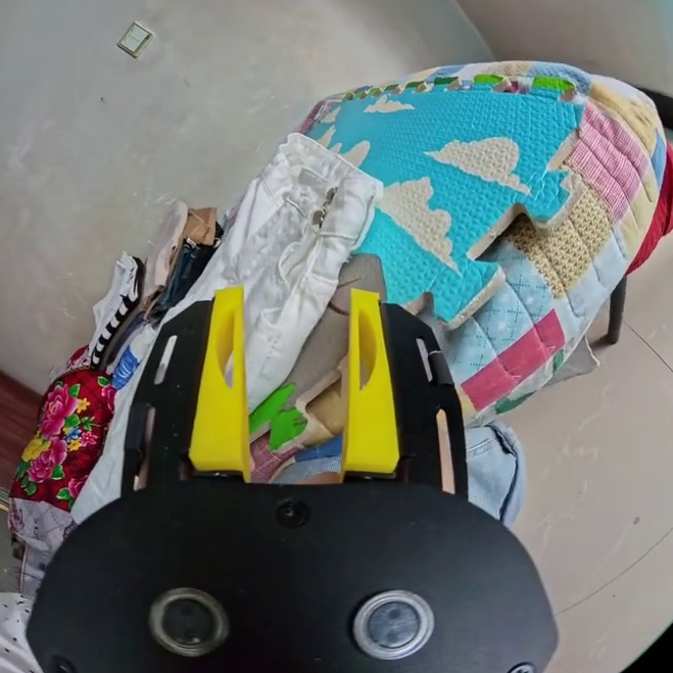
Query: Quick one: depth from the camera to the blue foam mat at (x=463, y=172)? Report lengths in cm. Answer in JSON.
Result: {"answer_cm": 26.8}
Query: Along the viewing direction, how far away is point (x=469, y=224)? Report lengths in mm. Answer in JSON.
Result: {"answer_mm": 246}
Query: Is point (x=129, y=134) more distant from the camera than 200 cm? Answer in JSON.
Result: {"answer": false}
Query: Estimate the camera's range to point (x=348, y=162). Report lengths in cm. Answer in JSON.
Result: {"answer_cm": 45.4}
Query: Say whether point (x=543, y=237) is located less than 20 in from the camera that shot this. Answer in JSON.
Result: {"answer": true}
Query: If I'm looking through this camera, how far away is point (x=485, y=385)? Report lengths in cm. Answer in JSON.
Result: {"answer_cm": 26.0}
